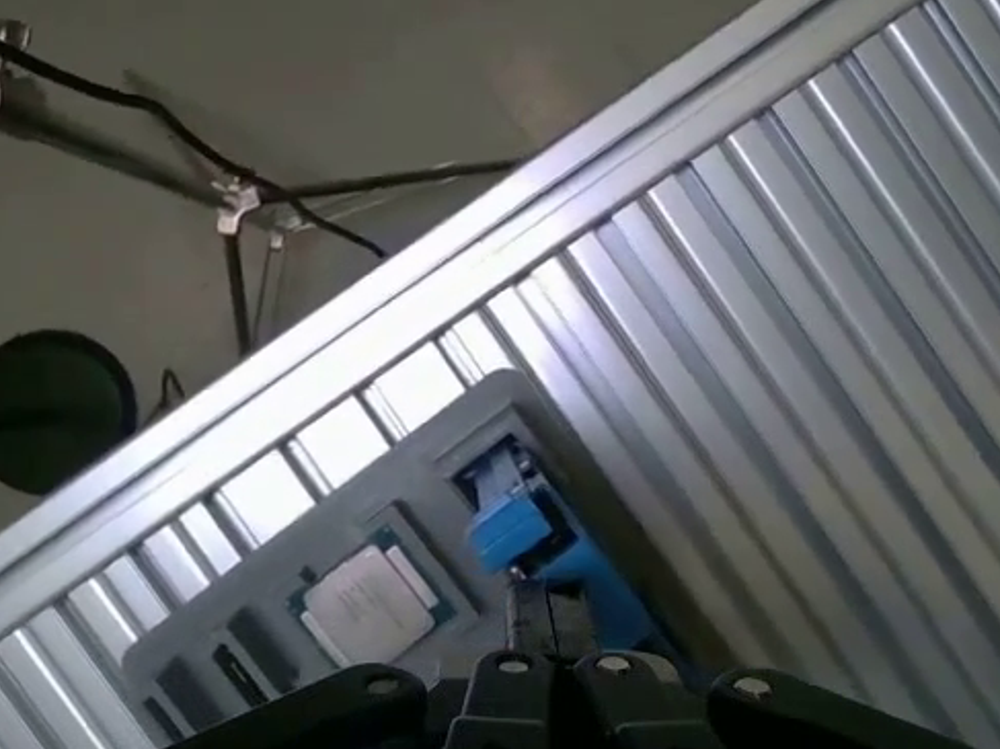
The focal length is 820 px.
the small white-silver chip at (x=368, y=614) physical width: 4.8 centimetres
